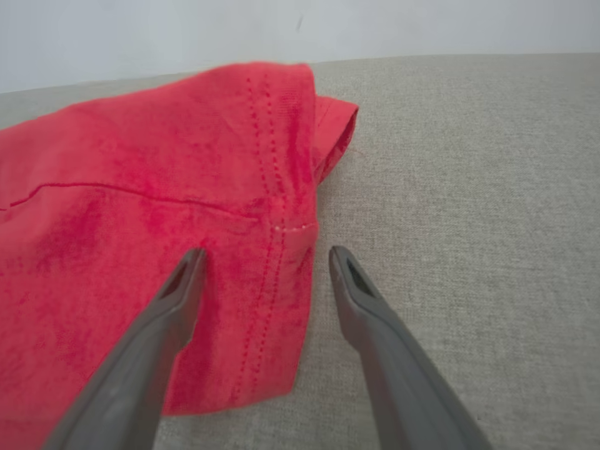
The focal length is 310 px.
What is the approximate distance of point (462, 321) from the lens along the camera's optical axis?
4.74 inches

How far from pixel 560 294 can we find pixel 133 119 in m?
0.180

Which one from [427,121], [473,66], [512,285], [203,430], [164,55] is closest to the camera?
[203,430]

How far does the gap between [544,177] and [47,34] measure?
710mm

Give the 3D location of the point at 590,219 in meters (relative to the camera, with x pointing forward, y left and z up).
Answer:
(0.146, -0.135, 0.002)

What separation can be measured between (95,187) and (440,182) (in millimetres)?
164

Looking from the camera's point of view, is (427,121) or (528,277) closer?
(528,277)

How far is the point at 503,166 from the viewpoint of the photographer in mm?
173

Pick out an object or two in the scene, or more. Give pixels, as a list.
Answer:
- stitched hem (277, 250)

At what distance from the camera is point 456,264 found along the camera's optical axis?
13.6cm

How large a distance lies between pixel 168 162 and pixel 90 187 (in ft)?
0.111

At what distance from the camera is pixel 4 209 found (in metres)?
0.140

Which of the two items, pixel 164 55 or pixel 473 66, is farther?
pixel 164 55

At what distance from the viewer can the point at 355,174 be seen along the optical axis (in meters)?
0.180

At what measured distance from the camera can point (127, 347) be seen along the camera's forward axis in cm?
6.5

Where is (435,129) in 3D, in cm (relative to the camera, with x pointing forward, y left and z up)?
(20.1, -8.5, 6.0)

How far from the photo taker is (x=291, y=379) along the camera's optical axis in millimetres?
109

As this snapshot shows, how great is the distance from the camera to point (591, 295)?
12.2 cm
